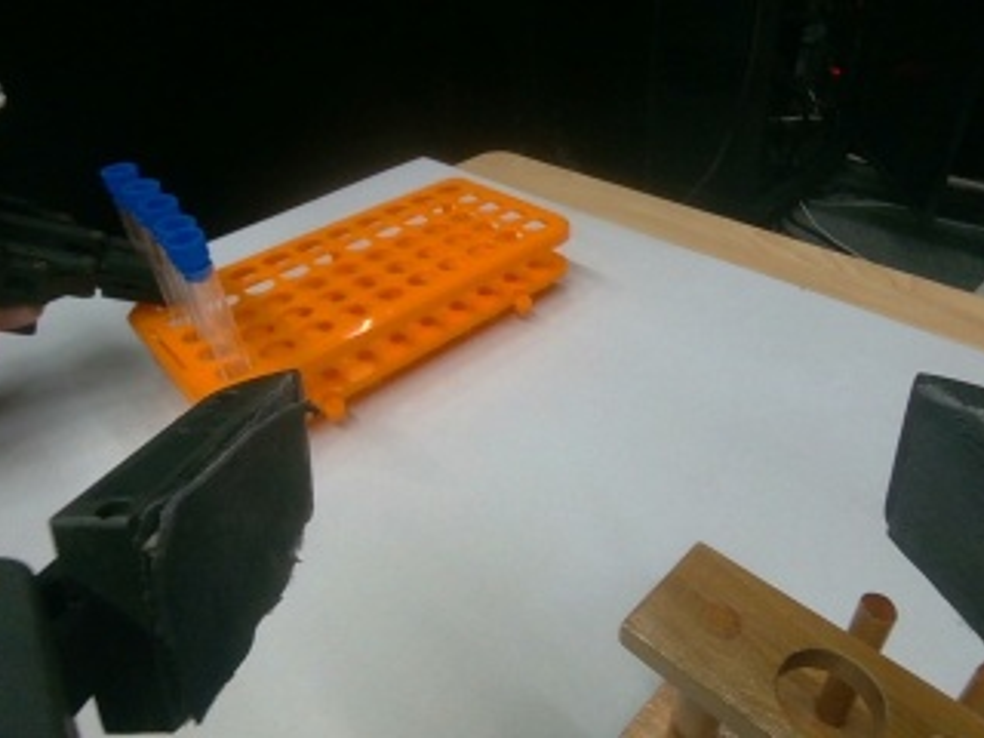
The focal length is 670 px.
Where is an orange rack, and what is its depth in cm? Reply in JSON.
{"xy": [352, 299], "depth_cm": 36.9}
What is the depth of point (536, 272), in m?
0.429
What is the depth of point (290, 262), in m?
0.407
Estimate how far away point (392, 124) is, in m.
1.439
